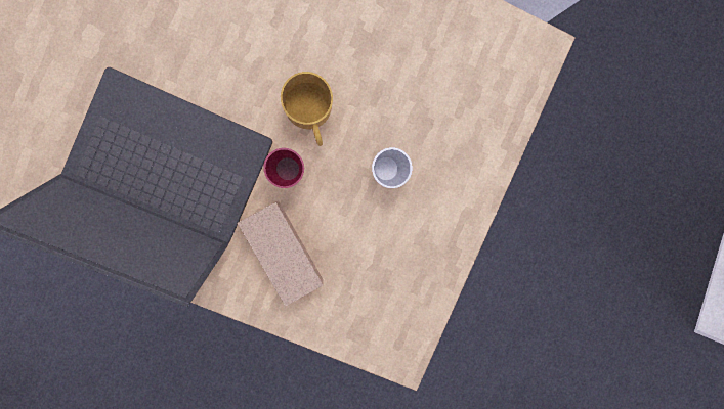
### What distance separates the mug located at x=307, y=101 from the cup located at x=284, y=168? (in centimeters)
The distance is about 12.9 cm.

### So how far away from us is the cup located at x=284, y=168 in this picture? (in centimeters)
Its depth is about 95.3 cm.

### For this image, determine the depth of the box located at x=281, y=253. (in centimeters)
It's about 90.6 cm away.

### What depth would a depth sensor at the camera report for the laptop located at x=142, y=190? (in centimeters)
92.7 cm from the camera.

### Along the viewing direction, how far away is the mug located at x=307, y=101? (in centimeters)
I'd say 95.0 cm.

